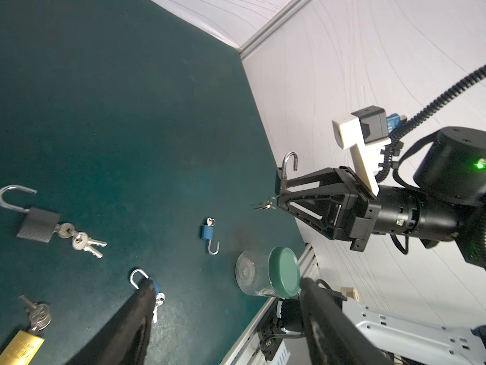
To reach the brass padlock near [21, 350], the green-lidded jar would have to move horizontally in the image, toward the left.
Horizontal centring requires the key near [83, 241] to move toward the right.
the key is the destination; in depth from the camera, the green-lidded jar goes closer
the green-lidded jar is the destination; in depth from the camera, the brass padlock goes farther
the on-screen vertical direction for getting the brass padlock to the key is up
